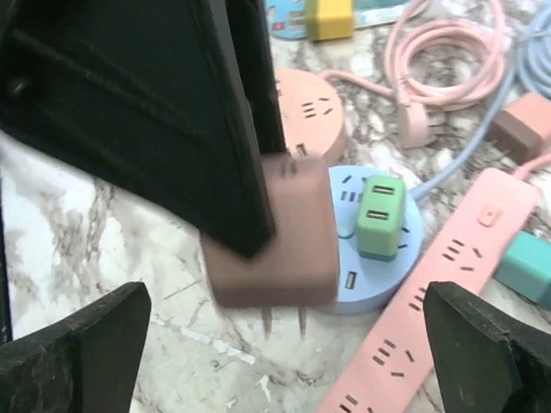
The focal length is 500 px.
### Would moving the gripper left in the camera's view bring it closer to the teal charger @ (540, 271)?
no

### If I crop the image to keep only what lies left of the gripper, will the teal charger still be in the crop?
no

